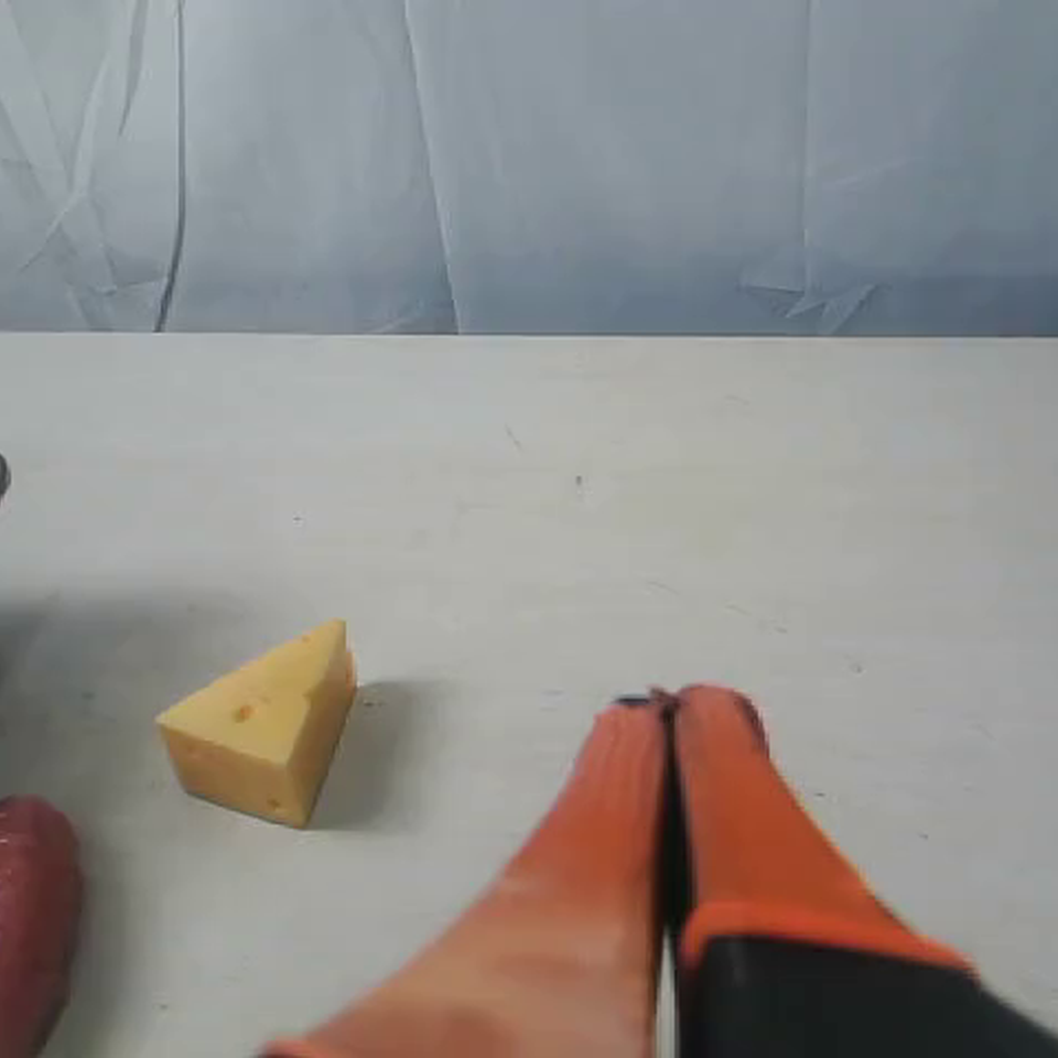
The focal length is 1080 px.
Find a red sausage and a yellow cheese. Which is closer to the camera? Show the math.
Red sausage: pixel (18, 926), depth: about 29.5 cm
Yellow cheese: pixel (258, 721), depth: about 35.2 cm
Compare the depths: 29.5 < 35.2
Answer: red sausage
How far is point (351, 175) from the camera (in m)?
0.738
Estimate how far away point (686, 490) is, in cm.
53.7
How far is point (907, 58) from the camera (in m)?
0.681
